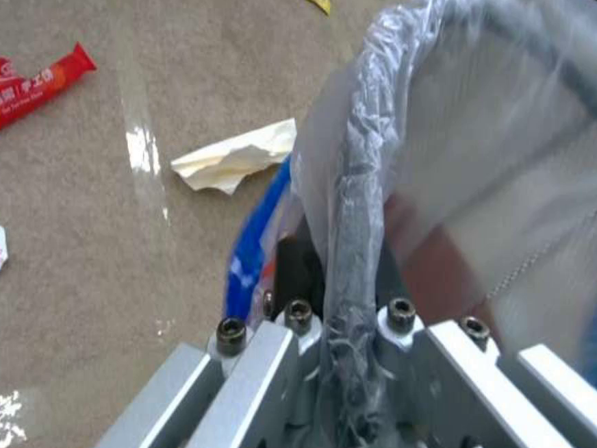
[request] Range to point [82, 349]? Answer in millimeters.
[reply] It's roughly 396 mm from the lens.
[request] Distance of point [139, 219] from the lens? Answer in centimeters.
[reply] That's 48.7 cm.
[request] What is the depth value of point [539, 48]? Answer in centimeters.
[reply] Looks like 14.6 cm.
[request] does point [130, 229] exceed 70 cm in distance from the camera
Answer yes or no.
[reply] no
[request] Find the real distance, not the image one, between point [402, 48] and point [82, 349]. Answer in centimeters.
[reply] About 43.7 cm apart.
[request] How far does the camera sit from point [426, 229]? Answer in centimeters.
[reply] Depth: 20.0 cm.
